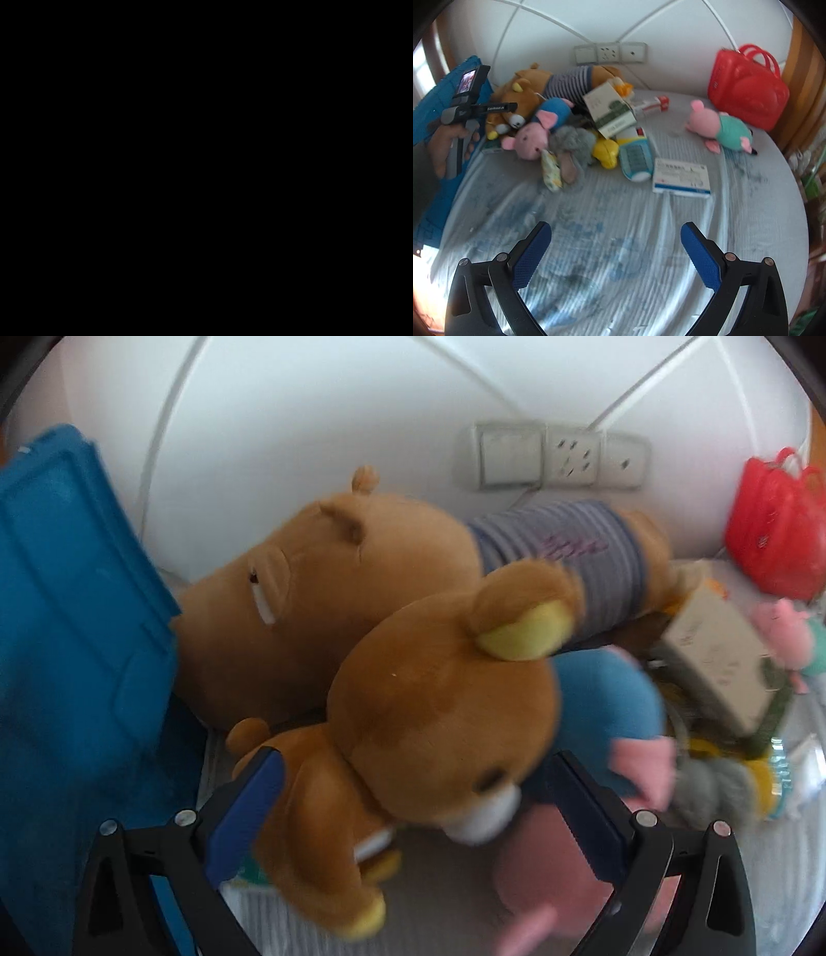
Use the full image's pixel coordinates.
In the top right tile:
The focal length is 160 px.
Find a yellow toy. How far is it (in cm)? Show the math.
Pixel: (607, 153)
Edge pixels: (604, 168), (606, 139)
Span in pixels = sqrt((606 - 604)^2 + (168 - 139)^2) = 29 px
Actual span: about 5.9 cm
Depth = focal length * actual span / span in pixels = 160 * 5.9 / 29 = 32.6 cm
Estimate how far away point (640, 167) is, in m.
0.316
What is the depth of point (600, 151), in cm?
31.0
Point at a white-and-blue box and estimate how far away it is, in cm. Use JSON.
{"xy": [681, 178], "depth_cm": 30.1}
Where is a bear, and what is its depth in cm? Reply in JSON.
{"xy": [526, 102], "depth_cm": 32.5}
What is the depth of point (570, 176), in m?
0.311
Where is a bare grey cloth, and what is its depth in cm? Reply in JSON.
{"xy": [607, 207], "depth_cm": 29.6}
